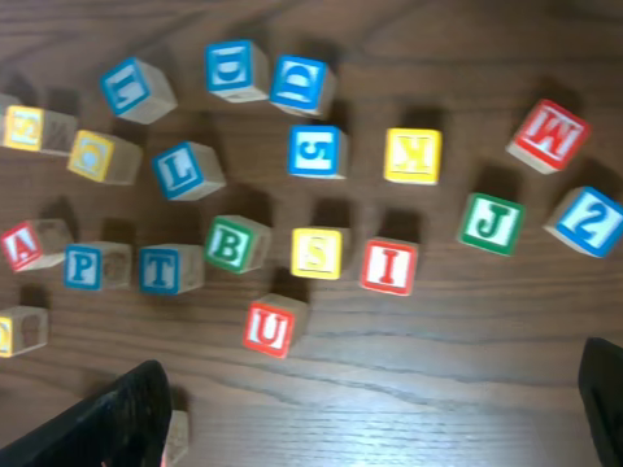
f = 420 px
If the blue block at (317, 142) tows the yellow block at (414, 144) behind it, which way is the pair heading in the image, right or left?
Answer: left
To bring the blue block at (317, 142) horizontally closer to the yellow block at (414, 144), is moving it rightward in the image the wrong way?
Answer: no
